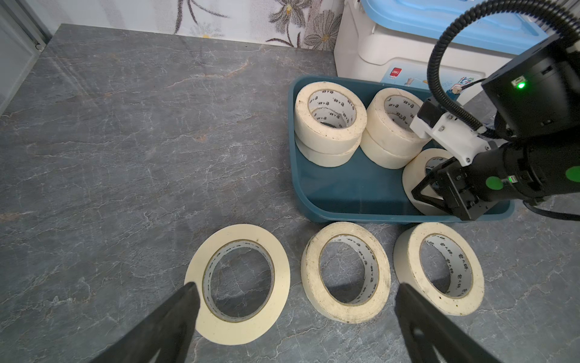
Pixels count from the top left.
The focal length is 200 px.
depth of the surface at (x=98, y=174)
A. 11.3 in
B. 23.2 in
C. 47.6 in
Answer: A
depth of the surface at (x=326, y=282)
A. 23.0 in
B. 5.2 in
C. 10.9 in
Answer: C
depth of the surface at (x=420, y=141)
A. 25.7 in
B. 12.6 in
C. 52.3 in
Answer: B
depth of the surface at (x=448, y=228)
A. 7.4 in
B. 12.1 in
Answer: B
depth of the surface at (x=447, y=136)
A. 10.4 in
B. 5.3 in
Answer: A
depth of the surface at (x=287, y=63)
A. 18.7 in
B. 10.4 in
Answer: A
